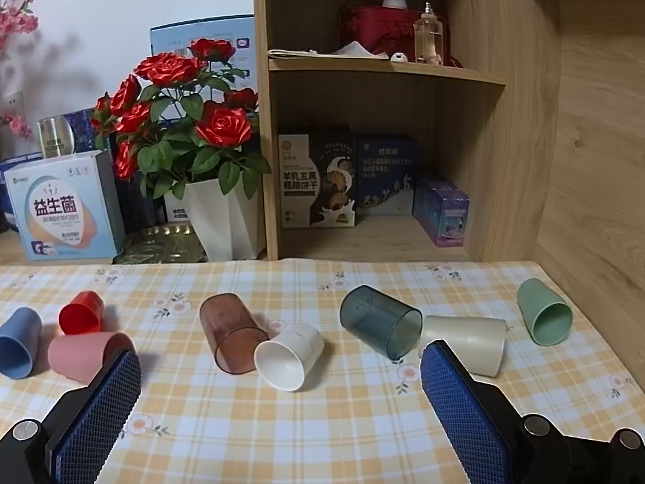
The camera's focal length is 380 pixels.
Input: Reading the scene left to right like a line of text, which comes first, the pink cup at (77, 359) or the white cup at (285, 359)?
[a] the white cup [b] the pink cup
Output: [b]
Input: Which direction, left or right, should a viewer glance to move from the red cup at (80, 318) over to the white cup at (285, 359) in this picture?
[a] right [b] left
Output: [a]
Input: Which way should the camera pan to push the red cup at (80, 318) further from the centre of the view, left or right?
[a] right [b] left
Output: [a]
